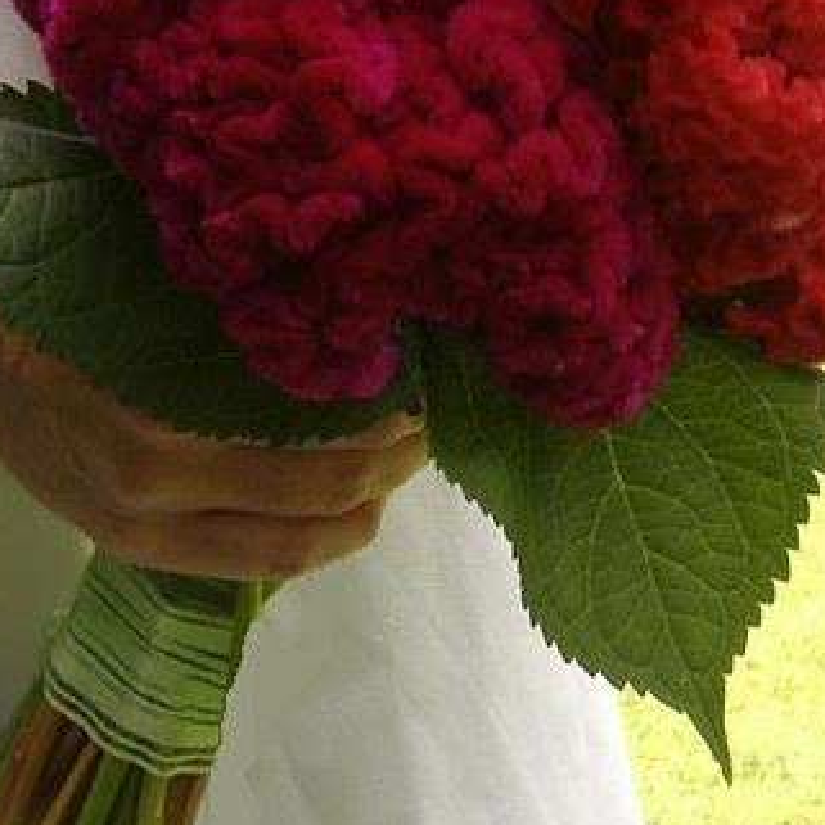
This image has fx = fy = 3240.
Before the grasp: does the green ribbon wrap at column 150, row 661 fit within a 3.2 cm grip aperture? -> no
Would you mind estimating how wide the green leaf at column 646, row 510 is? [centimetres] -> 10.0 cm
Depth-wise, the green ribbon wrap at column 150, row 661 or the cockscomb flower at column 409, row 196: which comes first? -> the cockscomb flower
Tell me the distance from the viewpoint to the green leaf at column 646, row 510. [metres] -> 0.856 m
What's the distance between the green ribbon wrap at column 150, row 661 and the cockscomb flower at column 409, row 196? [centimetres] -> 22.9 cm
